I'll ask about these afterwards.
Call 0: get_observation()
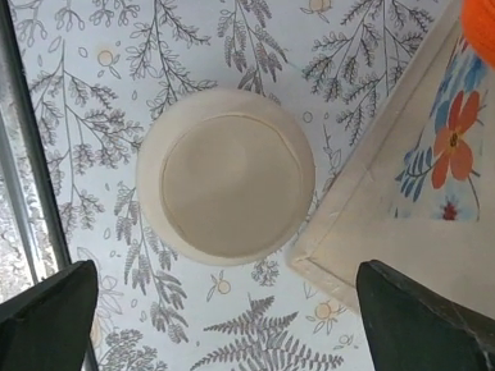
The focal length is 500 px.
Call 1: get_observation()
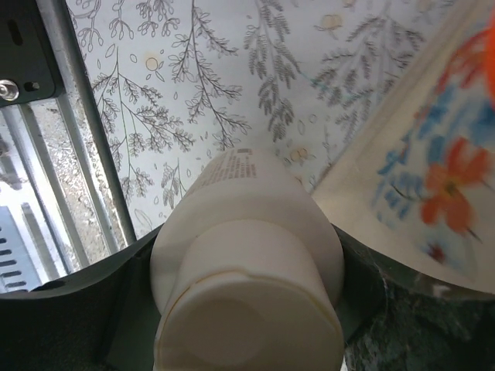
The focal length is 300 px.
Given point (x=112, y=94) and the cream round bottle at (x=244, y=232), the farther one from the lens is point (x=112, y=94).
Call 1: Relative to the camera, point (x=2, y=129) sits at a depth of 23.2 centimeters.
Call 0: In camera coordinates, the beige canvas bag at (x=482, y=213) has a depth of 17.1 centimeters.
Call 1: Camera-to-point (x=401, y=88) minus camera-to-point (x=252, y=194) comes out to 12.6 centimeters.
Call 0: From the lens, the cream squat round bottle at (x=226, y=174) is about 16.1 centimeters away.
